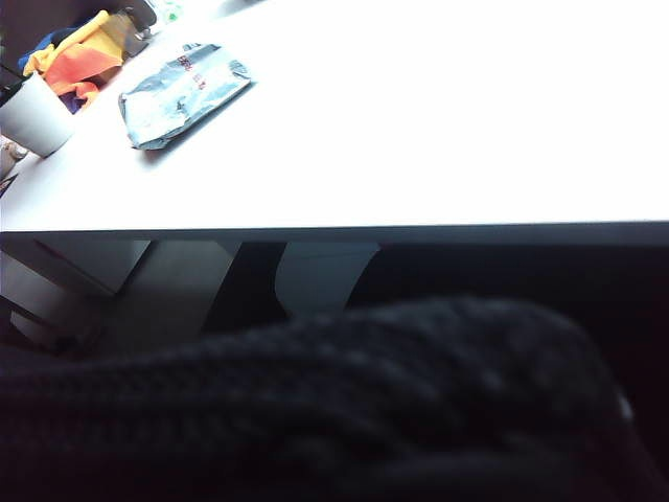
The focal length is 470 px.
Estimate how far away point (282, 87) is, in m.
0.705
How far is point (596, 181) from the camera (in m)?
0.329
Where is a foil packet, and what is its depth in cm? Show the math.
Pixel: (183, 92)
Edges: (127, 129), (232, 55)
Span in pixels = sqrt((232 - 127)**2 + (129 - 55)**2) = 128 px
Actual span ~ 21.8 cm
Depth = focal length * actual span / span in pixels = 470 * 21.8 / 128 = 80.0 cm
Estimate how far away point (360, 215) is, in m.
0.429
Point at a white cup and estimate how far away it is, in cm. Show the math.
Pixel: (37, 115)
Edges: (11, 139), (57, 98)
Span in pixels = sqrt((57 - 11)**2 + (139 - 98)**2) = 62 px
Actual span ~ 14.6 cm
Depth = focal length * actual span / span in pixels = 470 * 14.6 / 62 = 110.7 cm
